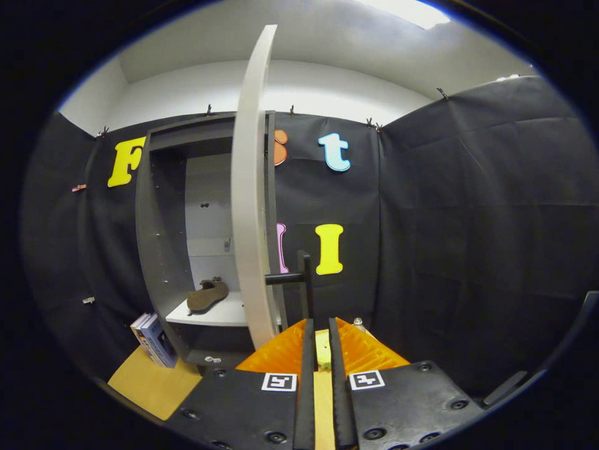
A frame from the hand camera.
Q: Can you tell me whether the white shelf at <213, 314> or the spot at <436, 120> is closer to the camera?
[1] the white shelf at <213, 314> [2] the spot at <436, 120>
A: 1
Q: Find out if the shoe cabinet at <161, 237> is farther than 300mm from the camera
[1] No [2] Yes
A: 2
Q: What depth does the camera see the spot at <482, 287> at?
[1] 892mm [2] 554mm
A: 2
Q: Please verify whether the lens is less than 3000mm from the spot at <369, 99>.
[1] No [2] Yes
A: 2
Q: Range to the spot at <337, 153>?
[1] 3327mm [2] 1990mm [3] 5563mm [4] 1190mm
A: 4
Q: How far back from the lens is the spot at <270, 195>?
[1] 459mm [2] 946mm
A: 1
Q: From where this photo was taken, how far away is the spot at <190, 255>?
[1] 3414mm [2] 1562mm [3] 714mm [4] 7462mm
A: 3
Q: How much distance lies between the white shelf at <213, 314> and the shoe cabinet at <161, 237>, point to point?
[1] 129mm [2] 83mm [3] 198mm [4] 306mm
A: 4
